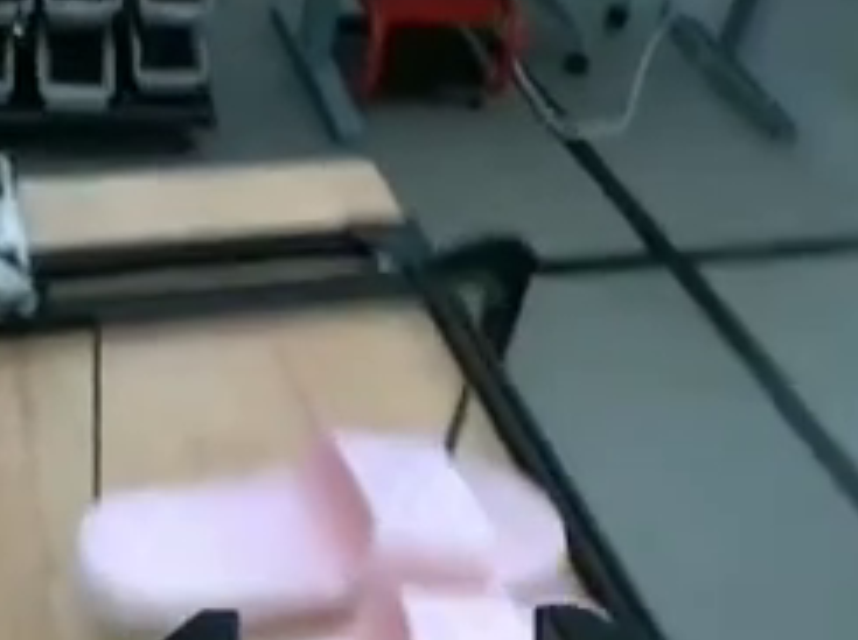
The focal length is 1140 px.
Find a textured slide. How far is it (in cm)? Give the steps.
Pixel: (264, 543)
Opposite edges: (80, 553), (547, 502)
Size in pixels = √((547 - 80)² + (553 - 502)²) = 470 px
Actual size ≈ 25.4 cm
Depth = focal length · actual size / size in pixels = 1140 · 25.4 / 470 = 61.6 cm
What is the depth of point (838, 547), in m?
1.89
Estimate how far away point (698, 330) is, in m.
2.31
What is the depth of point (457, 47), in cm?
289.5
